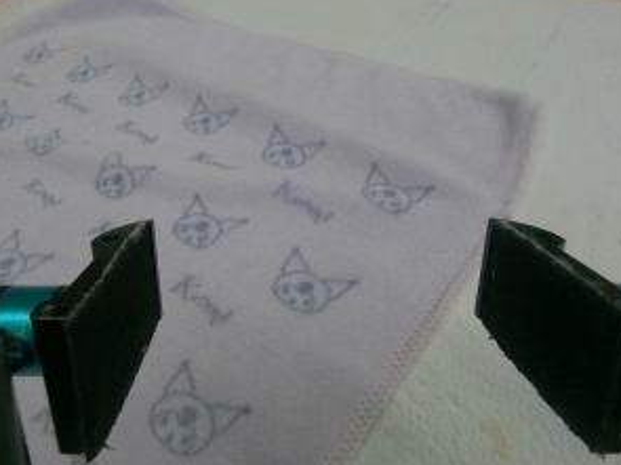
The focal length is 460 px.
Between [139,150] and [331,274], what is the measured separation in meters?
0.126

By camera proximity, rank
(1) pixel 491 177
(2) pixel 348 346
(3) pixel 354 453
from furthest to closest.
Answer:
(1) pixel 491 177 > (2) pixel 348 346 > (3) pixel 354 453

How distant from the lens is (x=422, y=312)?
16.6 centimetres

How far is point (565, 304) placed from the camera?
0.081 metres

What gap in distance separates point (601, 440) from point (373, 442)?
0.075m

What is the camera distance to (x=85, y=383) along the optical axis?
0.068 m

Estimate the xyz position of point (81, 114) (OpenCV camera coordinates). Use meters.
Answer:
(-0.134, -0.069, 0.255)

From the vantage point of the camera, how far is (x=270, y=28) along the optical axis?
1.026 feet

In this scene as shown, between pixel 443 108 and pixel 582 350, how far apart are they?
188 millimetres

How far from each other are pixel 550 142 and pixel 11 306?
228 mm

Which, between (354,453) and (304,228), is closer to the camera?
(354,453)

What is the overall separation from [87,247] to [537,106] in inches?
9.01

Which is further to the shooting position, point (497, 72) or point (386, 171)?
point (497, 72)

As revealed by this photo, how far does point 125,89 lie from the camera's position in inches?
10.67

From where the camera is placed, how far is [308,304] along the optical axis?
169mm

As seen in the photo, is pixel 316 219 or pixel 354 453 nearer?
pixel 354 453

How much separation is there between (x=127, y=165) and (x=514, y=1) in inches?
10.97

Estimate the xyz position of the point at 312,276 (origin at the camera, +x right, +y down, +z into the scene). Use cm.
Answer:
(0.0, 1.7, 17.7)

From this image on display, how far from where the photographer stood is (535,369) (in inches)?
3.46

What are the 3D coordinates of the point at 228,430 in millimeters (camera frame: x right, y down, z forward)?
(-26, 61, 140)

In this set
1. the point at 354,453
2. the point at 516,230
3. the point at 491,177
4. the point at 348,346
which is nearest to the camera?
the point at 516,230

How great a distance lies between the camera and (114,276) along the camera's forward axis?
3.22 inches

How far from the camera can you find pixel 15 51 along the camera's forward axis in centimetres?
31.2
